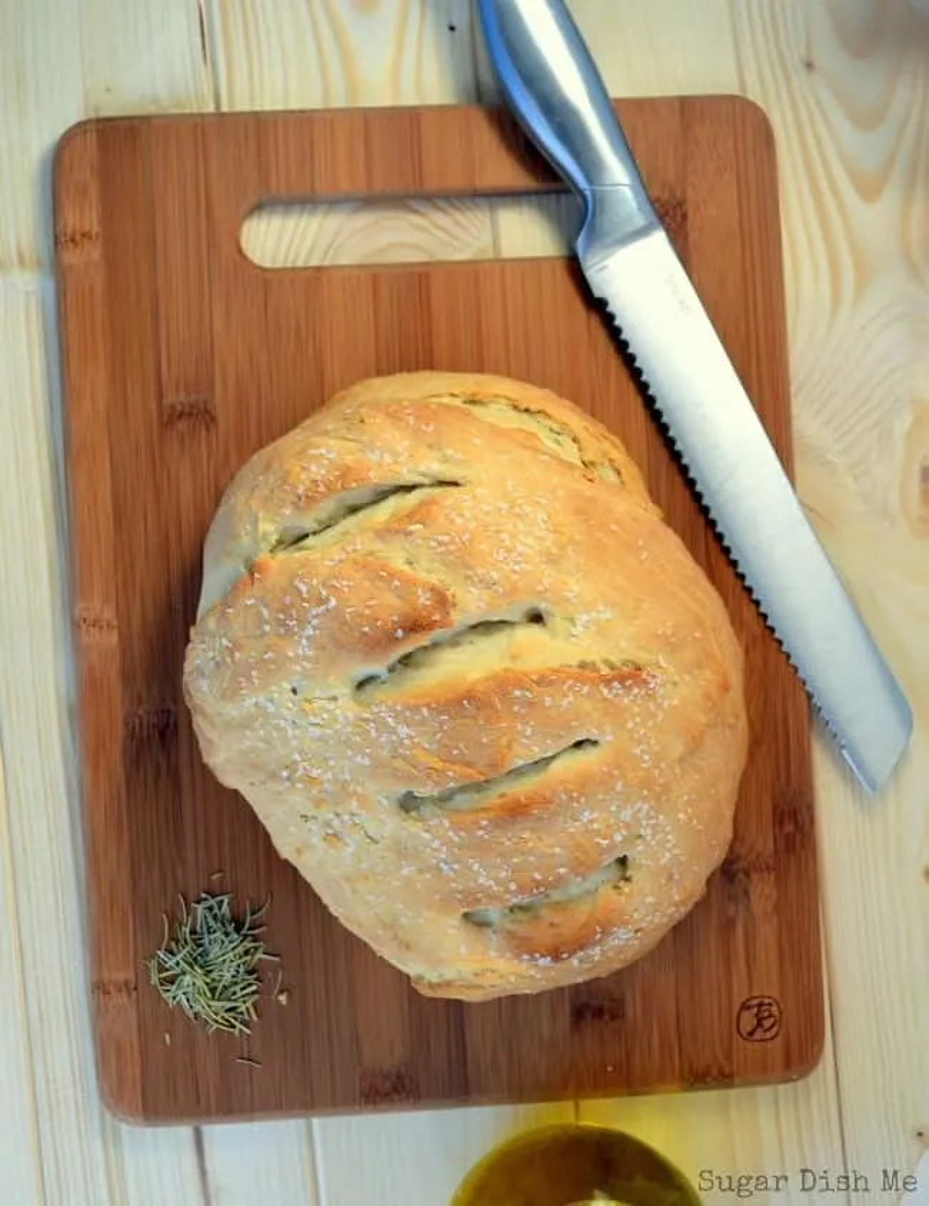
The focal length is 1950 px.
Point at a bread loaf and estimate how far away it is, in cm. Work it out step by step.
Pixel: (472, 682)
Edge pixels: (330, 403), (613, 969)
Size in pixels = sqrt((613 - 330)^2 + (969 - 403)^2) = 633 px
Real size: about 19.2 cm
Depth = focal length * real size / size in pixels = 1950 * 19.2 / 633 = 59.1 cm
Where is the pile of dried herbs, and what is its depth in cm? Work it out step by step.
Pixel: (212, 963)
Edge pixels: (205, 893), (217, 1029)
Size in pixels = sqrt((217 - 205)^2 + (1029 - 893)^2) = 137 px
Real size: about 4.6 cm
Depth = focal length * real size / size in pixels = 1950 * 4.6 / 137 = 65.5 cm
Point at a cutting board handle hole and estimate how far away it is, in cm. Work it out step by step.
Pixel: (408, 229)
Edge pixels: (239, 235), (579, 223)
Size in pixels = sqrt((579 - 239)^2 + (235 - 223)^2) = 340 px
Real size: about 11.8 cm
Depth = focal length * real size / size in pixels = 1950 * 11.8 / 340 = 67.7 cm
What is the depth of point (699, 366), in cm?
65.4
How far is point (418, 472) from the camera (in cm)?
59.4
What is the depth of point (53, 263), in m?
0.670
